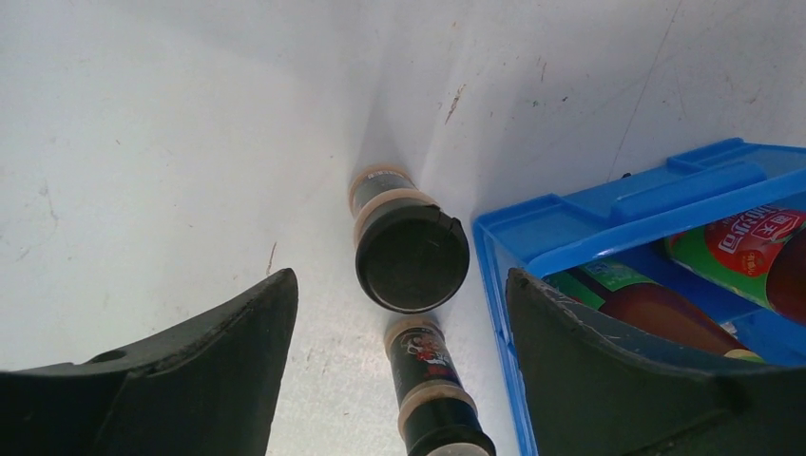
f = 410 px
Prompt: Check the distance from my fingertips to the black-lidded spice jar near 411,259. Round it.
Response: approximately 0.01 m

